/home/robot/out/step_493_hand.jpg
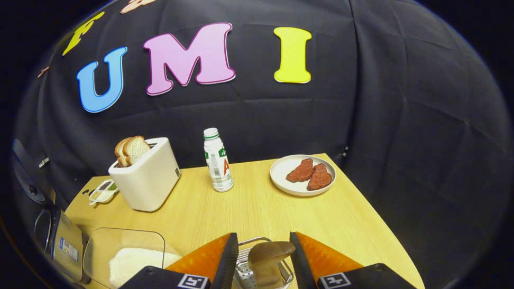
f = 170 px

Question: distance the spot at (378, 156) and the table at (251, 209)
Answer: It comes to 0.68 m.

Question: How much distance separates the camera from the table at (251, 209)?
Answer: Somewhere near 0.39 m.

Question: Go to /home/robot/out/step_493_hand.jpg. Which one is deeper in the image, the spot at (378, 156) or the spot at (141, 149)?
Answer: The spot at (378, 156) is the more distant one.

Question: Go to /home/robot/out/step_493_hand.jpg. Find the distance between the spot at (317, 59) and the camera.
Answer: Roughly 0.63 m.

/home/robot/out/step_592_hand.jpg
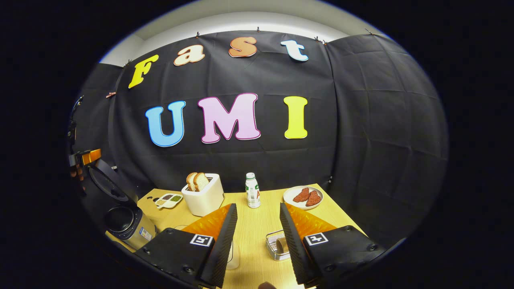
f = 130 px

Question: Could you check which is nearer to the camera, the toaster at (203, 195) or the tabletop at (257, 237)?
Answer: It looks like the tabletop is nearer.

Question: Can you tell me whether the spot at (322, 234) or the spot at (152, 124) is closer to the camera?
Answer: Closer: the spot at (322, 234)

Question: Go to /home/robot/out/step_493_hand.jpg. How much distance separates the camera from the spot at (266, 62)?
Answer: The camera is 0.60 m from the spot at (266, 62).

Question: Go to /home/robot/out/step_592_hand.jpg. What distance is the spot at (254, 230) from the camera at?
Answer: Estimated at 0.40 m.

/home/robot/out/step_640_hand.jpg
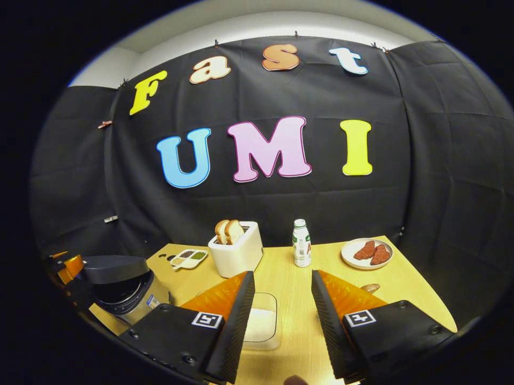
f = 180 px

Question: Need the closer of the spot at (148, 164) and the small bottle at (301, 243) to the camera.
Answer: the small bottle at (301, 243)

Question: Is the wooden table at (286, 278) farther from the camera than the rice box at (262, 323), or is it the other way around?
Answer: I'd go with the wooden table.

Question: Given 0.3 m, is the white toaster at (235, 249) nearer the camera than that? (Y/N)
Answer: N.

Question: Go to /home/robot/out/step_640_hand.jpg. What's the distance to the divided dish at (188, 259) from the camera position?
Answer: 0.67 m or so.

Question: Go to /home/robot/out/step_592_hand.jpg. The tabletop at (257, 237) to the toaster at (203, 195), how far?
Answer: It's about 0.28 m.

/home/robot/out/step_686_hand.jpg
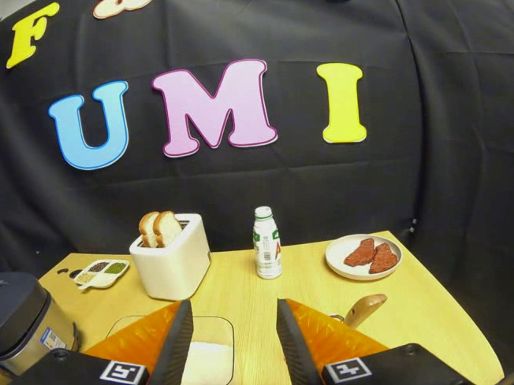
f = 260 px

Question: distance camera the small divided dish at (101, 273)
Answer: The small divided dish at (101, 273) sits about 0.60 m away.

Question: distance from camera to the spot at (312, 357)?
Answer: Somewhere near 0.08 m.

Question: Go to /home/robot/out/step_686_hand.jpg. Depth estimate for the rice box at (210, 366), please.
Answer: Somewhere near 0.32 m.

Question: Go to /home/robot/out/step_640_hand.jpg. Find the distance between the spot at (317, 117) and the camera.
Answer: Maybe 0.70 m.

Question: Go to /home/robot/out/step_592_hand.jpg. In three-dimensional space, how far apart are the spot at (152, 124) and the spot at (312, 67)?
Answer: Just about 1.23 m.

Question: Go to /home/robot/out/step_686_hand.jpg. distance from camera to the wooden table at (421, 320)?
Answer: It's roughly 0.35 m from the lens.

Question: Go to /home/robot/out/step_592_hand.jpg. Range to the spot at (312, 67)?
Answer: Estimated at 0.75 m.

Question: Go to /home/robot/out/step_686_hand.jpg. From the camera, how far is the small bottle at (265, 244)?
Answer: Somewhere near 0.56 m.

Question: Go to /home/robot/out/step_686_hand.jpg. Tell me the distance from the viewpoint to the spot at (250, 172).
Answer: Estimated at 0.79 m.

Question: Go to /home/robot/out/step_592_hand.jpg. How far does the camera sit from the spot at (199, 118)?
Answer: Roughly 0.70 m from the viewpoint.

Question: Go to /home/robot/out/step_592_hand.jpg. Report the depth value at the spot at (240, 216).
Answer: I'd estimate 0.50 m.

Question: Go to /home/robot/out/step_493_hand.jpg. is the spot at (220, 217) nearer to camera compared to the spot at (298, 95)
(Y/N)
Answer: Y.

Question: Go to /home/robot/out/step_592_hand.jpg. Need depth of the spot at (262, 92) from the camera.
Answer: Roughly 0.73 m.

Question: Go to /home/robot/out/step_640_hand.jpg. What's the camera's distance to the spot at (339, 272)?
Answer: Approximately 0.46 m.

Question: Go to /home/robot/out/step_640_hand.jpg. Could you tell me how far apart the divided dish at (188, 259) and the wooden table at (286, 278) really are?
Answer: Looks like 0.43 m.

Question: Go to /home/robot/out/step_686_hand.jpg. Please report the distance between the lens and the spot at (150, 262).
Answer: The camera is 0.49 m from the spot at (150, 262).

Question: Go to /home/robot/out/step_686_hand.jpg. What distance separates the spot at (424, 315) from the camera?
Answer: Roughly 0.36 m from the viewpoint.

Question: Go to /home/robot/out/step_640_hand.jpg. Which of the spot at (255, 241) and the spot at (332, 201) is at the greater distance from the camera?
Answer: That would be the spot at (332, 201).

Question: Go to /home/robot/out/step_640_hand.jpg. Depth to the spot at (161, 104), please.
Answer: 0.75 m from the camera.

